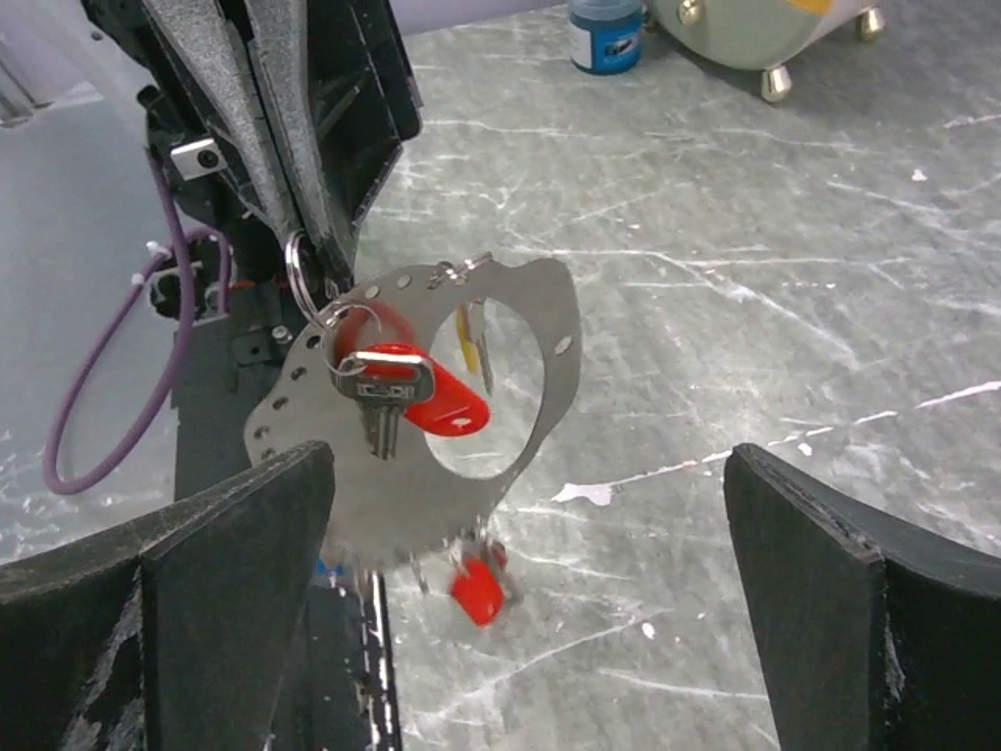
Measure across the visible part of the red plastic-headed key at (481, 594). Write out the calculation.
True span ≈ 2.9 cm
Opposite edges: (463, 572), (497, 614)
Span in pixels = √((497 - 463)² + (614 - 572)²) = 54 px
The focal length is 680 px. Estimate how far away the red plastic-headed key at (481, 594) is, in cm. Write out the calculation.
Distance = focal length × true span / span in pixels = 680 × 2.9 / 54 = 36.5 cm
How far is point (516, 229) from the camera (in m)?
0.512
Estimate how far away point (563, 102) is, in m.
0.589
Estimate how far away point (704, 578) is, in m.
0.366
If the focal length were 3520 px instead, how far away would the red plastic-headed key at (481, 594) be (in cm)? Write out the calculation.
Distance = focal length × true span / span in pixels = 3520 × 2.9 / 54 = 189.0 cm
